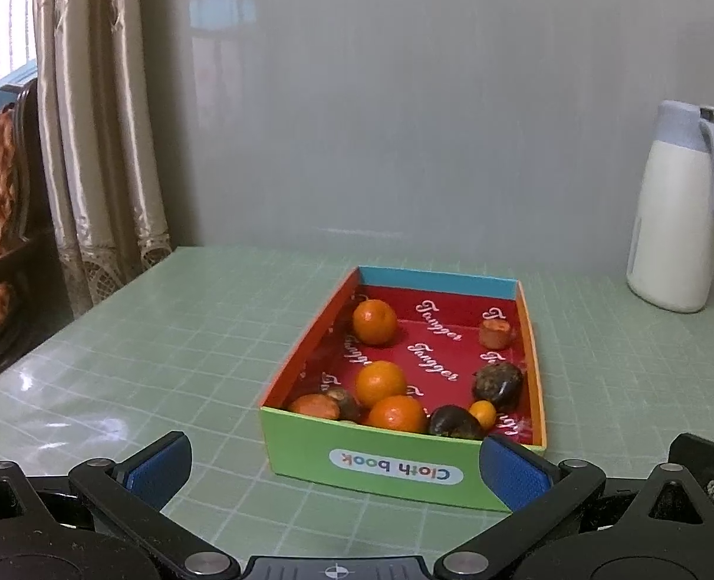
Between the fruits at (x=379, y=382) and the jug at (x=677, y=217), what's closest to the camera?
the fruits
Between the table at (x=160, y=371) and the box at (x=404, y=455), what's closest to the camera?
the box
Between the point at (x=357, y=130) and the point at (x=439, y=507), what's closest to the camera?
the point at (x=439, y=507)
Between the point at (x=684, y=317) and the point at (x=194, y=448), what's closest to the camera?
the point at (x=194, y=448)
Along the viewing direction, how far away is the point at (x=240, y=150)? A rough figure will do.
66 centimeters
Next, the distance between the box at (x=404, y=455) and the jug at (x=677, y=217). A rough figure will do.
44 centimeters
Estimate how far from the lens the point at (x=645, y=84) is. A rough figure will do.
46 centimeters
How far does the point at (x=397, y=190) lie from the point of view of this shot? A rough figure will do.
62 centimeters
